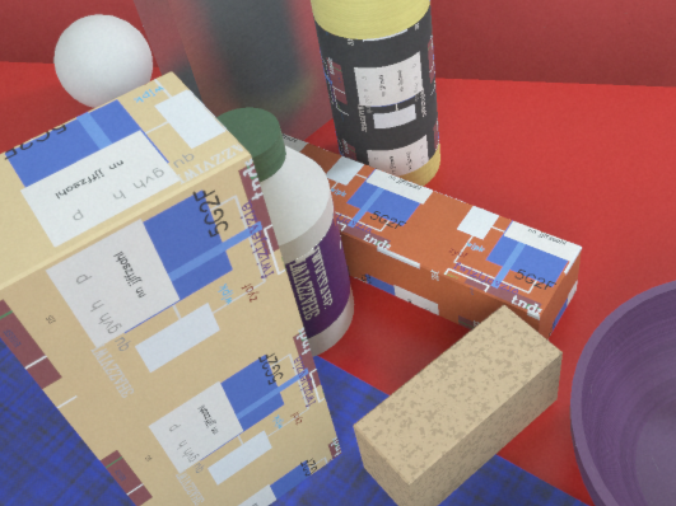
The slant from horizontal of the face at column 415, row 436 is 0°.
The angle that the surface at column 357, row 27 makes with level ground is 90°.
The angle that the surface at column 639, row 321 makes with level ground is 80°.
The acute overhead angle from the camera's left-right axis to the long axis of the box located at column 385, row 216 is 34°.
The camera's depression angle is 50°.
